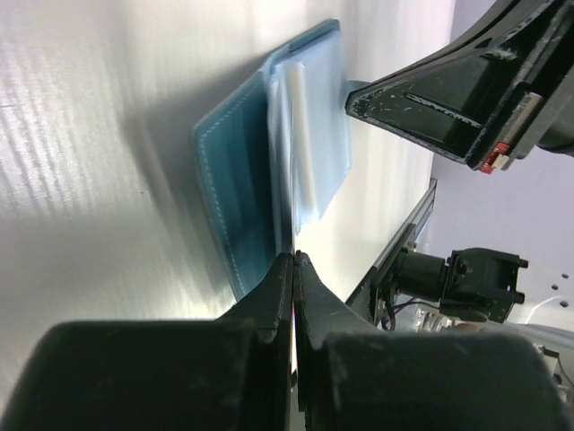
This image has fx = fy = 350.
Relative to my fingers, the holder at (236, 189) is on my left.
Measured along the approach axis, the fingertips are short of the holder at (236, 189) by 2 cm.
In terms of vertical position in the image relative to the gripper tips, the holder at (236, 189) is further up.
